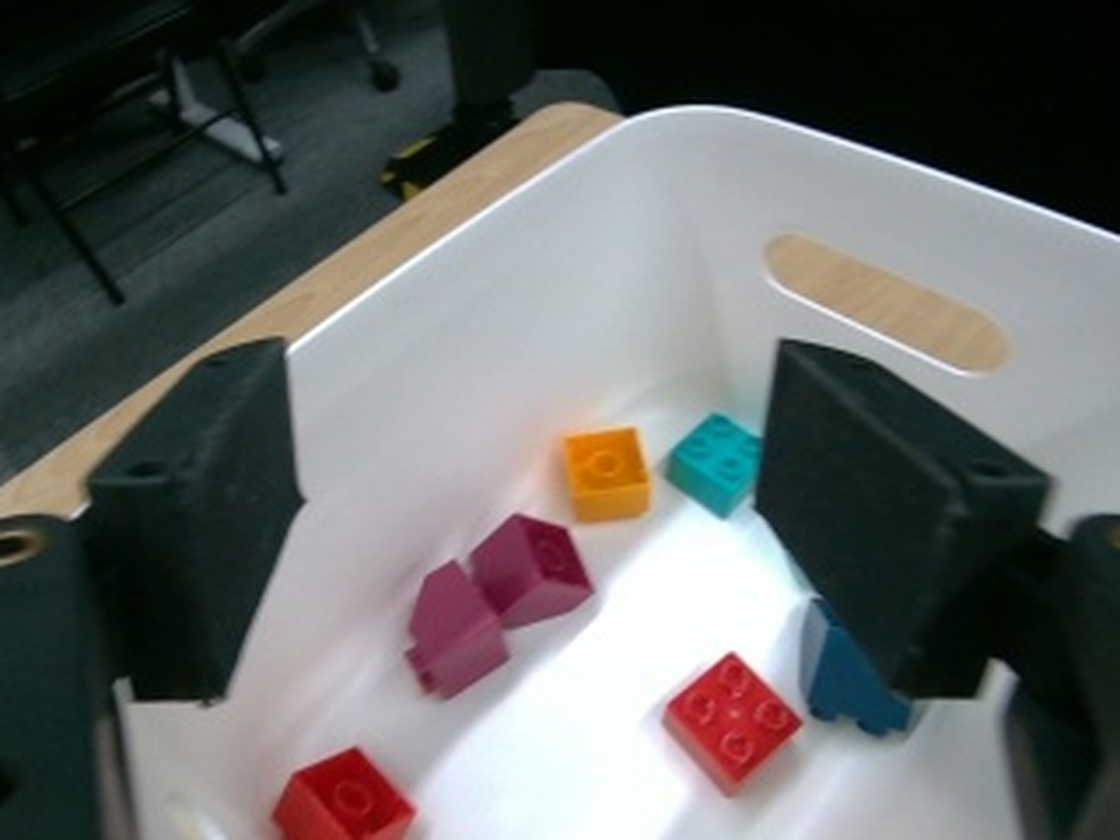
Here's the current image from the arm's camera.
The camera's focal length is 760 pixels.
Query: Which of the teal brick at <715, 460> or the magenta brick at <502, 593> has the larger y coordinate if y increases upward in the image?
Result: the teal brick
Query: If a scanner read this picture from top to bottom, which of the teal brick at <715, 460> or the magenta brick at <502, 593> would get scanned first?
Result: the teal brick
